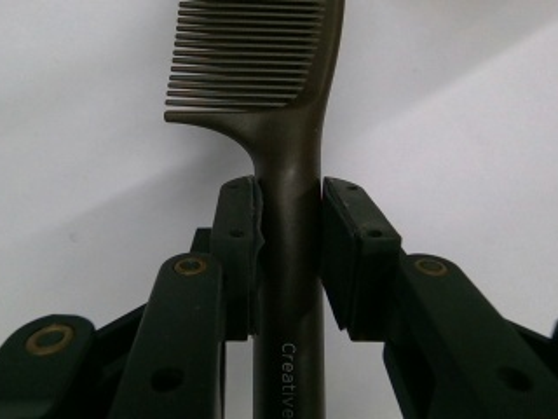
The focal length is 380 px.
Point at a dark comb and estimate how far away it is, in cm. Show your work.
Pixel: (278, 70)
Opposite edges: (173, 56), (314, 56)
Span in pixels = 314 - 173 = 141 px
Physical span: about 3.7 cm
Distance from the camera = focal length * physical span / span in pixels = 380 * 3.7 / 141 = 10.0 cm
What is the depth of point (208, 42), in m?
0.098
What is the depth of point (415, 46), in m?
0.157
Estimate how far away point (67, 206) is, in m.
0.131
